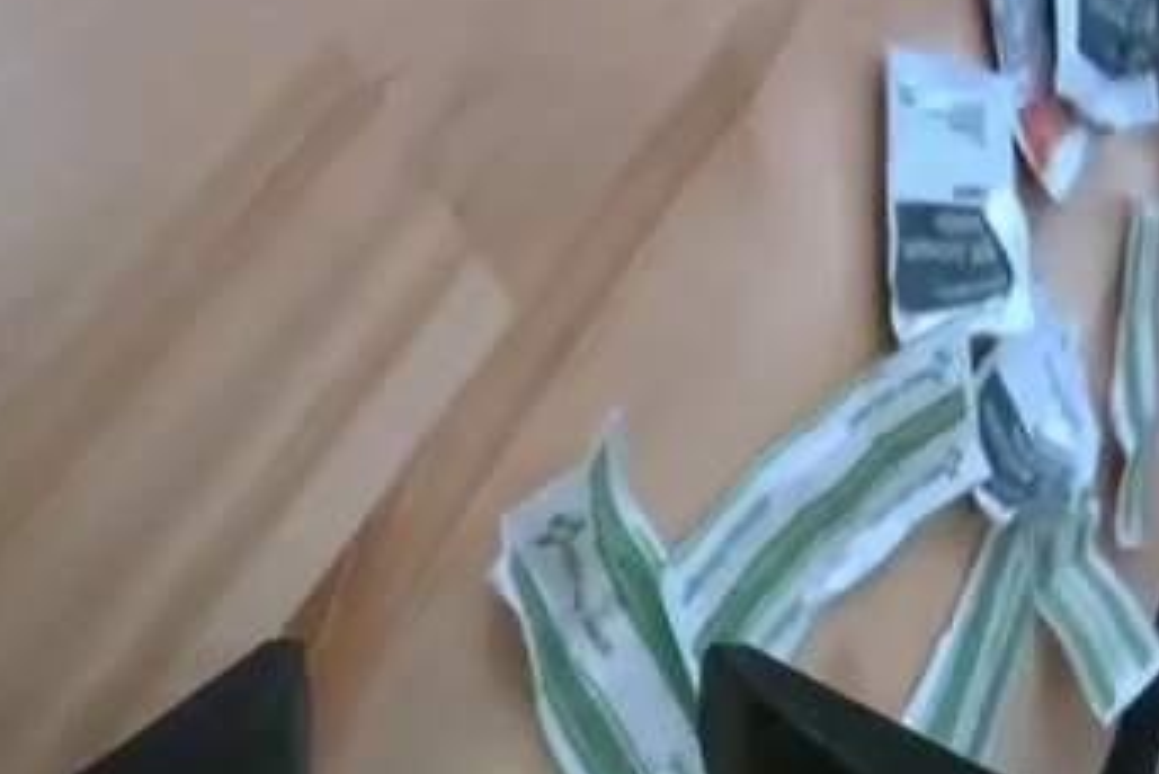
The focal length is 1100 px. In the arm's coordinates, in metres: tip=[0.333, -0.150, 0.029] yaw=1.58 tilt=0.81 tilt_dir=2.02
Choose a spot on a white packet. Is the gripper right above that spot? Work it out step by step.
White packet: at (957, 224)
Going straight down, the gripper lands at: (381, 673)
Gap right in the image ≈ 0.132 m
Gap up in the image ≈ 0.069 m
Image right, in the arm's axes = (cos(yaw), sin(yaw)) = (cos(1.58), sin(1.58)) = (-0.009, 1.000)
Image up, in the arm's axes = (-sin(yaw), cos(yaw)) = (-1.000, -0.009)
Move = gap right × image right + gap up × image up = 0.132 × (-0.009, 1.000) + 0.069 × (-1.000, -0.009) = (-0.070, 0.131) m
Target = tip + move = (0.333, -0.150) + (-0.070, 0.131) = (0.263, -0.019) m
Distance to move = √((-0.070)² + 0.131²) = 0.149 m
Lined up (within 0.02 m)? 0.149 ≥ 0.02, so no
